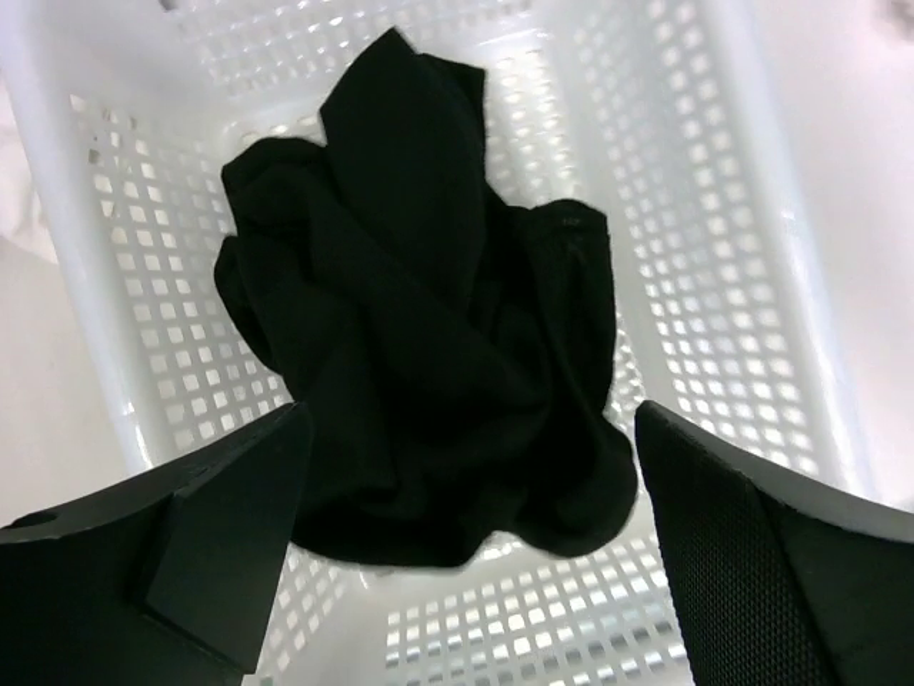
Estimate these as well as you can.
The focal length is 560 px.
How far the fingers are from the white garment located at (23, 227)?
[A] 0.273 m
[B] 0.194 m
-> [A]
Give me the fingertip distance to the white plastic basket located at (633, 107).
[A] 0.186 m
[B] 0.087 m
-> [A]
